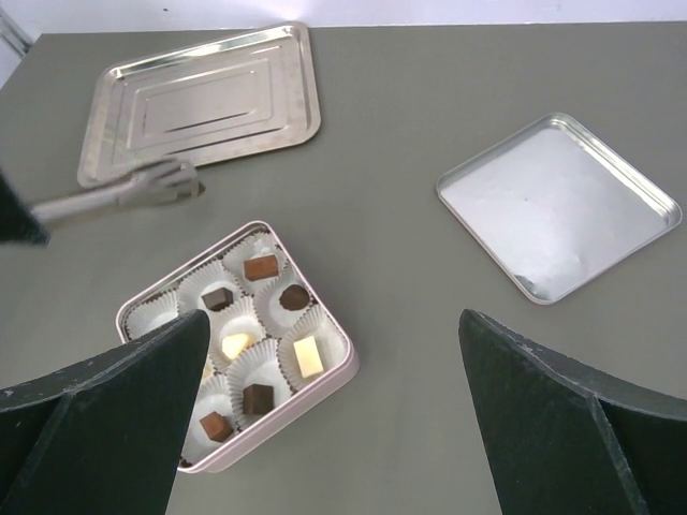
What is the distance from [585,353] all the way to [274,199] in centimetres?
37.3

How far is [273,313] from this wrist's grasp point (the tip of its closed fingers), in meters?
0.288

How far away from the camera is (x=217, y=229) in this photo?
0.511 metres

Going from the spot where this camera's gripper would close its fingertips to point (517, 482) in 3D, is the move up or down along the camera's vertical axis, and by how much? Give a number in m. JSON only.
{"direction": "down", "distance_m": 0.033}

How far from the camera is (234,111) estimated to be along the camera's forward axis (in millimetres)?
601

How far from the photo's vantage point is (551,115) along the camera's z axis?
50.2cm

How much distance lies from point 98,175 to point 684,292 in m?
0.708

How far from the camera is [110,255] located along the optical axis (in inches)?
20.46

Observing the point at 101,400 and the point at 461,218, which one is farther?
the point at 461,218

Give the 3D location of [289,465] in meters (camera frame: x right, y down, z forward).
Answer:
(-0.049, 0.185, 0.380)

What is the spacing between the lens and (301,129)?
0.560 meters

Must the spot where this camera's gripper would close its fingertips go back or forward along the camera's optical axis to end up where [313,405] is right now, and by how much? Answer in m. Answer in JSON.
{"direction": "forward", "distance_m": 0.245}

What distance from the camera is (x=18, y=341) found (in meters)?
0.486

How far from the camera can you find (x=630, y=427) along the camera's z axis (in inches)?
2.44

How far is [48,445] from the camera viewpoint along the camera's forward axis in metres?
0.067

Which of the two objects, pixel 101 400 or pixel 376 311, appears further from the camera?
pixel 376 311

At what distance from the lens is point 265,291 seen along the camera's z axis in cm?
43.1

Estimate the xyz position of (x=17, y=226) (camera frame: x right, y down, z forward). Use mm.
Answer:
(-242, -25, 308)

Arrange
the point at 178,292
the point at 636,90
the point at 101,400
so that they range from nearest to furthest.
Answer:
the point at 101,400 → the point at 178,292 → the point at 636,90

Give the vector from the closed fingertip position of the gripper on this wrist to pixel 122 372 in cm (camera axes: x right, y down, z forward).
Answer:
(-4.4, 0.4, -5.9)

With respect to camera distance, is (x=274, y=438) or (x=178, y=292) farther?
(x=178, y=292)

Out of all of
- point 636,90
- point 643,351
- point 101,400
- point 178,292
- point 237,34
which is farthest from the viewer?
point 237,34

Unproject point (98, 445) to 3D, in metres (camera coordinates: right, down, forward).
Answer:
(-0.048, 0.036, 0.081)

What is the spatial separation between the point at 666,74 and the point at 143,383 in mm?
655

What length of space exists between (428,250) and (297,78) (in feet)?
1.100

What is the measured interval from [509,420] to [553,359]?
0.021m

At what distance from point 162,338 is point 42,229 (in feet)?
0.939
